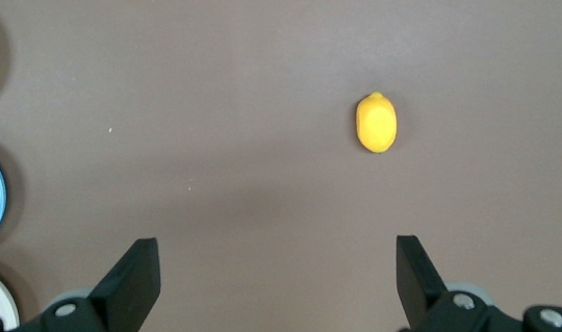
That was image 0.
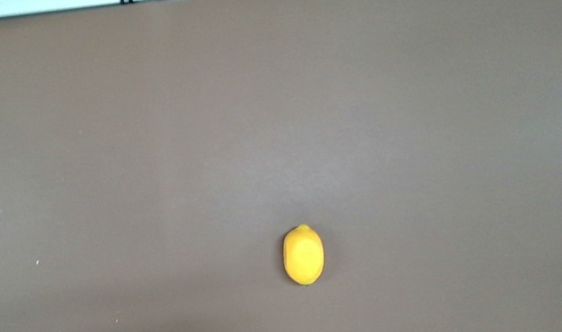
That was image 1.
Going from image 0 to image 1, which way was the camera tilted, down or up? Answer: Up
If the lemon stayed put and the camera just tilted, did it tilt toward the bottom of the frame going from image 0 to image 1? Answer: No
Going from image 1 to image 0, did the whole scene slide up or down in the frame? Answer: Up
